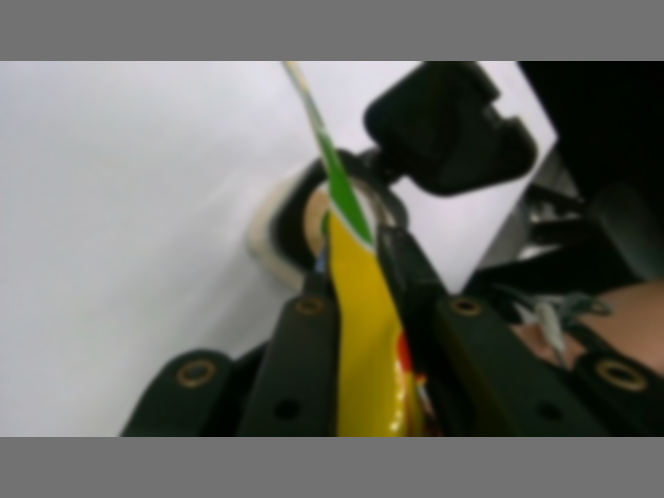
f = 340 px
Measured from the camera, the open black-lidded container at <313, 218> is 19 centimetres away.
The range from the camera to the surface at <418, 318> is 9 centimetres.
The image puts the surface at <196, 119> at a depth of 24 centimetres.
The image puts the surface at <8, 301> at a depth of 19 centimetres.
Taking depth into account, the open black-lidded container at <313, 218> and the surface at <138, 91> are 15 centimetres apart.
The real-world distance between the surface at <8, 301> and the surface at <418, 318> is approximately 23 centimetres.
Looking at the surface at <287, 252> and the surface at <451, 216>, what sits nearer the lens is the surface at <287, 252>.
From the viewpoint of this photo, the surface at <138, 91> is 22 centimetres away.
